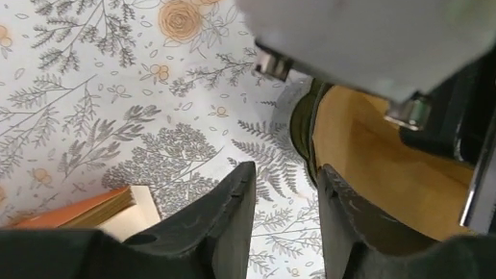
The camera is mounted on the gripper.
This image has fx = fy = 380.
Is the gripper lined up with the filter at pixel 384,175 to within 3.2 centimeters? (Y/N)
N.
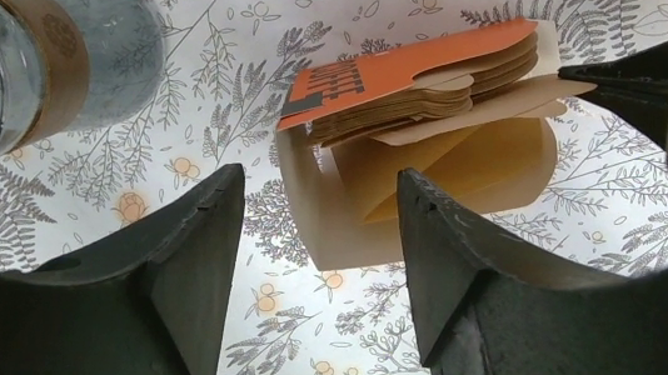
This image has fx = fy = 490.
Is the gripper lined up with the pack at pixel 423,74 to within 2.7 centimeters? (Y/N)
N.
